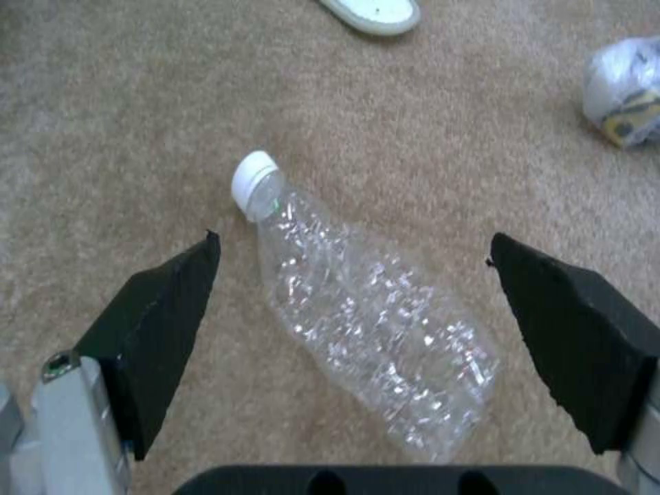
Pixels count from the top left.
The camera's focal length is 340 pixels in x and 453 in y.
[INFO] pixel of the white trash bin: Not found
[INFO] the bottle seen at (372, 323) camera range: 211 millimeters
[INFO] pixel (89, 185) camera distance: 247 millimeters
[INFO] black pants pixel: Black pants not found
[INFO] depth reading for pixel (156, 258): 228 millimeters
